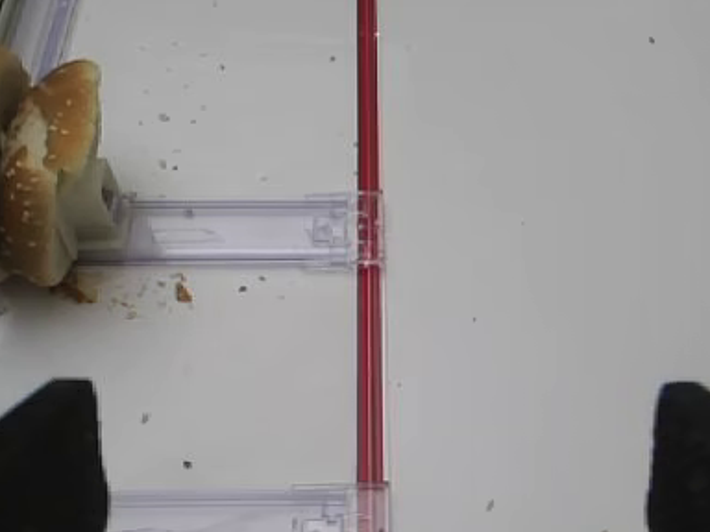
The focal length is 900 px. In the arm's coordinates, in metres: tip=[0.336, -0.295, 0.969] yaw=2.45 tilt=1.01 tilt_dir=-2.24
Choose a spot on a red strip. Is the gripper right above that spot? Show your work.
Red strip: at (365, 250)
Going straight down, the gripper lands: below the image
Gap right in the image ≈ -0.011 m
Gap up in the image ≈ 0.176 m
Image right, in the arm's axes = (cos(yaw), sin(yaw)) = (cos(2.45), sin(2.45)) = (-0.770, 0.638)
Image up, in the arm's axes = (-sin(yaw), cos(yaw)) = (-0.638, -0.770)
Move = gap right · image right + gap up · image up = -0.011 · (-0.770, 0.638) + 0.176 · (-0.638, -0.770) = (-0.104, -0.143) m
Goal = tip + move = (0.336, -0.295) + (-0.104, -0.143) = (0.232, -0.438) m
Distance to move = √((-0.104)² + (-0.143)²) = 0.177 m
Lined up (within 0.02 m)? 0.177 ≥ 0.02, so no
